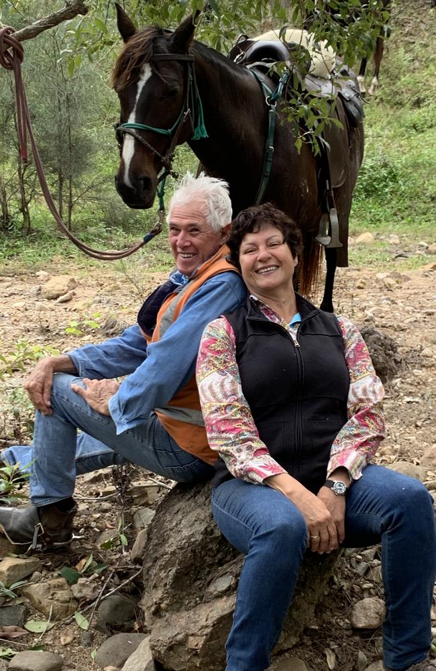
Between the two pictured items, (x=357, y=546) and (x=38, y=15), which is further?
(x=38, y=15)

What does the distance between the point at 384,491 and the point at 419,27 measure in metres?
15.1

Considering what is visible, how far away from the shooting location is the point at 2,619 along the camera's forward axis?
257cm

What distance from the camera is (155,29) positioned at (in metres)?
3.34

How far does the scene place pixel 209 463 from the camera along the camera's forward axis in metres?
2.42

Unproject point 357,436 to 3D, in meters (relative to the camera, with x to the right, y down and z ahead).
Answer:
(0.43, 0.31, 2.17)

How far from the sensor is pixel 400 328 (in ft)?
17.9

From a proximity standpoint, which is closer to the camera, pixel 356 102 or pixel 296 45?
pixel 296 45

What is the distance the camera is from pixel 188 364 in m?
2.29

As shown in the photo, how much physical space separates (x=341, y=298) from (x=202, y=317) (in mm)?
4338

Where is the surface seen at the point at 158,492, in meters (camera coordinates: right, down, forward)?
(-0.28, 0.73, 3.34)

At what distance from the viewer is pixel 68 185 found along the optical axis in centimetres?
928

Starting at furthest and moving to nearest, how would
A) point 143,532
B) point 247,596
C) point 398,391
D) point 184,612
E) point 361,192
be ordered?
point 361,192
point 398,391
point 143,532
point 184,612
point 247,596

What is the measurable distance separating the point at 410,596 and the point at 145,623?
0.94 meters

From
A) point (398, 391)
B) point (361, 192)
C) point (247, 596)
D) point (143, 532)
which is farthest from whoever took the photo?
point (361, 192)

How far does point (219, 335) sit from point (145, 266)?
18.3 feet

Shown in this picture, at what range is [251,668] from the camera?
190cm

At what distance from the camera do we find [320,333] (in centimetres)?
229

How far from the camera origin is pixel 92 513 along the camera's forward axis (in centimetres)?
322

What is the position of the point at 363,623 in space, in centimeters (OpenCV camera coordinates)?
(48, 95, 235)

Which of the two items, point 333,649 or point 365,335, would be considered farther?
point 365,335

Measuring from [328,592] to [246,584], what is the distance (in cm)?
71

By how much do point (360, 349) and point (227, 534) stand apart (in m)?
0.73
